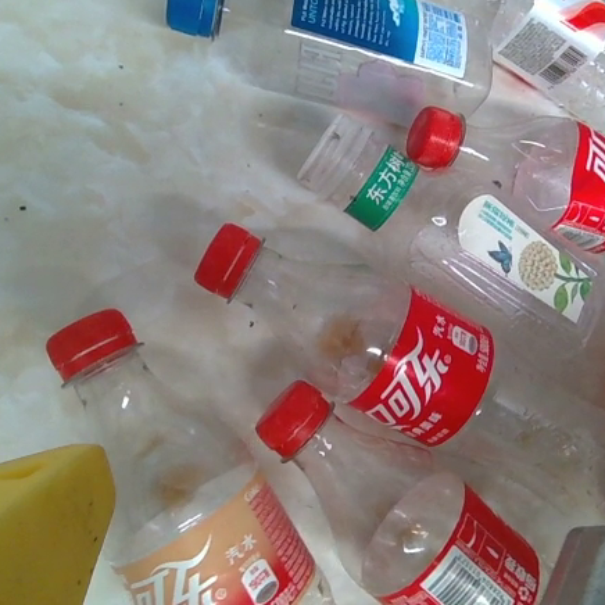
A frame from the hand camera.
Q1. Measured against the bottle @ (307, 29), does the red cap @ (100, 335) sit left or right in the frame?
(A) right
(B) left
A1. B

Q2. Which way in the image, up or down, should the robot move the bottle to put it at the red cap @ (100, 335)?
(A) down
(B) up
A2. A

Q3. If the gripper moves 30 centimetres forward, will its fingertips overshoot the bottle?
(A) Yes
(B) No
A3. A

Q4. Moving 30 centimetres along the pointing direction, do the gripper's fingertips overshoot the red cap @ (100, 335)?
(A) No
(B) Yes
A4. B

